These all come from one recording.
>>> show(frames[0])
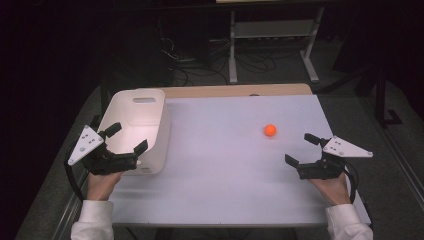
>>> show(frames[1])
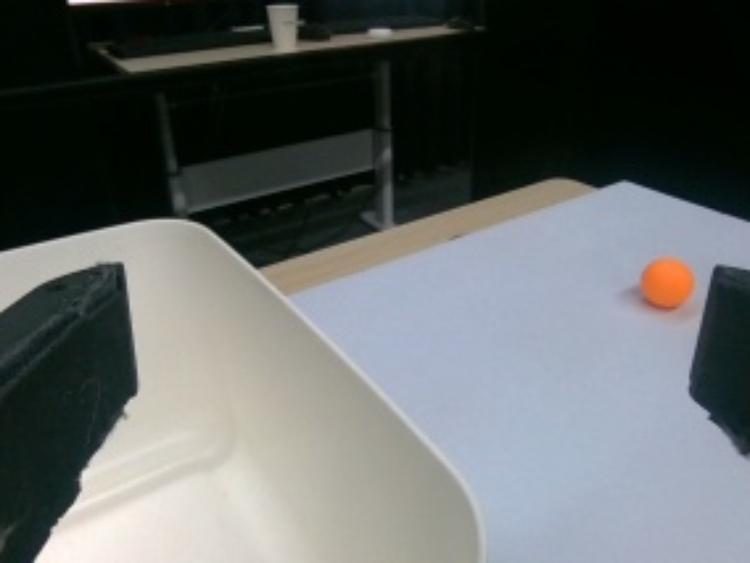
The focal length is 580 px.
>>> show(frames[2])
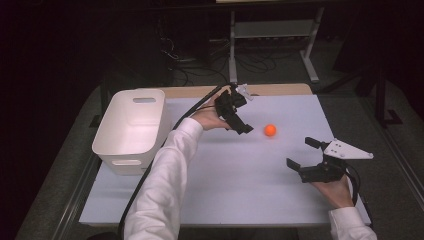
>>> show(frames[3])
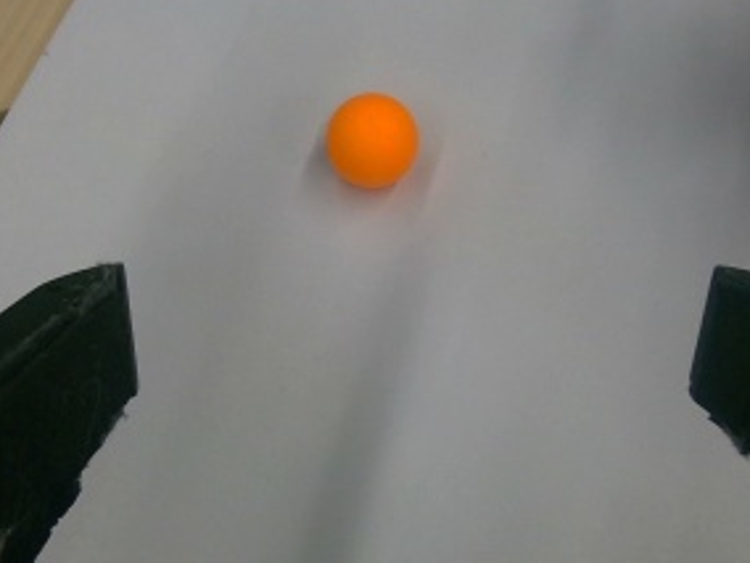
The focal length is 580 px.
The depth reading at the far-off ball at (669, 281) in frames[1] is 46.8 cm.
